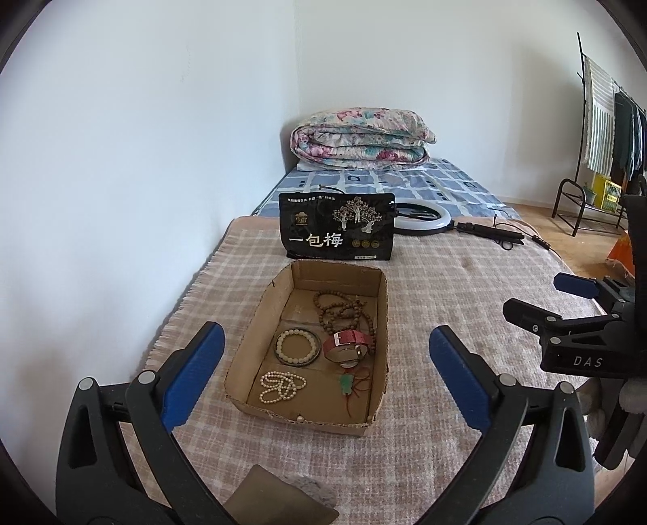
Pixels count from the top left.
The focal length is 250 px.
| the spot at pixel 396,51 depth | 1199 mm |
| the spot at pixel 356,335 depth | 297 mm |
| the spot at pixel 131,167 depth | 304 mm |
| the spot at pixel 415,111 depth | 1421 mm |
| the spot at pixel 343,156 depth | 1192 mm |
| the spot at pixel 275,378 depth | 300 mm |
| lens-to-spot at pixel 314,467 distance | 204 mm |
